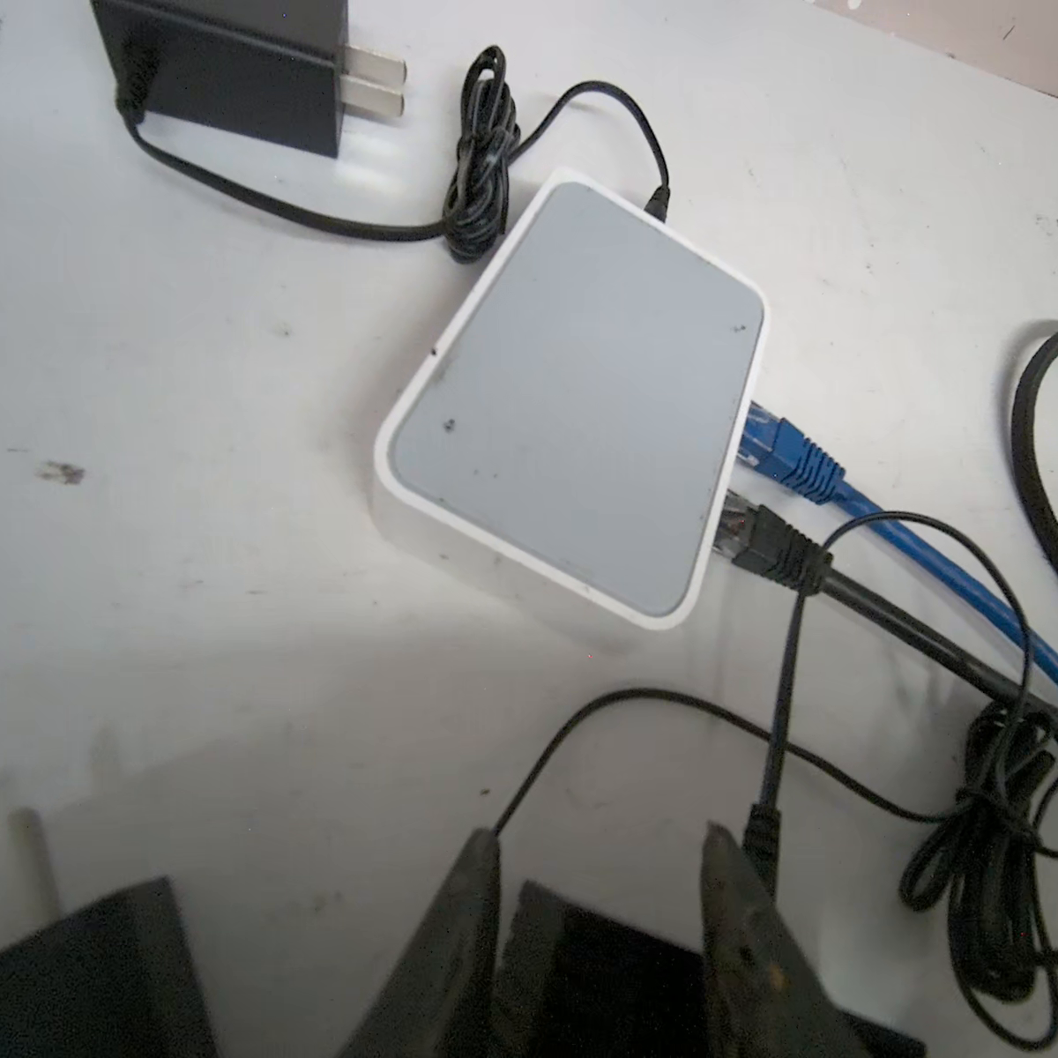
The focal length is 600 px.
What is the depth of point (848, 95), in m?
0.279
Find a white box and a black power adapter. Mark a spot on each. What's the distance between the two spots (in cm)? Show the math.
White box: pixel (578, 393), depth: about 13.1 cm
Black power adapter: pixel (221, 64), depth: about 13.9 cm
Offset in the image plane: about 11.1 cm
Depth offset = 13.9 - 13.1 = 0.8 cm
Distance = sqrt(offset in the image plane^2 + depth offset^2) = sqrt(11.1^2 + 0.8^2) = 11.1 cm
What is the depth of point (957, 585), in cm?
17.6
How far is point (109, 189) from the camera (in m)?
0.134
